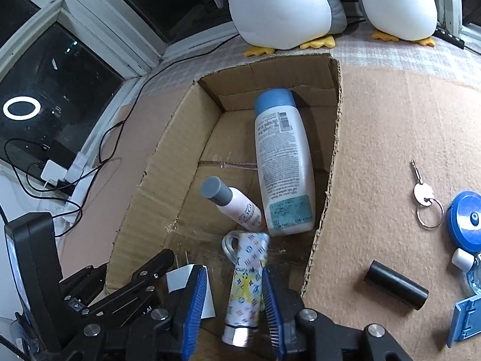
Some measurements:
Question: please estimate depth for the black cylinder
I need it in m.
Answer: 0.125 m

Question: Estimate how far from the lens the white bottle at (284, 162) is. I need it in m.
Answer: 0.171 m

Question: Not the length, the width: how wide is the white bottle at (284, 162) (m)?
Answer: 0.044 m

